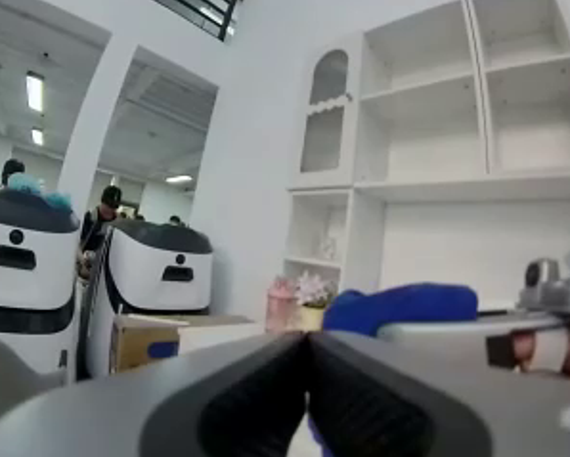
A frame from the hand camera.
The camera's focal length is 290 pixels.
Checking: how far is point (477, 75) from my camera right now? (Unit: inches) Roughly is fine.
25 inches.
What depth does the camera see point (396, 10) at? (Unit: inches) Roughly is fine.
44 inches.
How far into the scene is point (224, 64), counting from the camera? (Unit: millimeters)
2258 millimeters.
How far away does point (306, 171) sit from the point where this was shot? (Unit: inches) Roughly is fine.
41 inches.
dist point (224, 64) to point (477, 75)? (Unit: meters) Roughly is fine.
2.20 meters.
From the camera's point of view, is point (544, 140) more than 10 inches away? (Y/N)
Y.
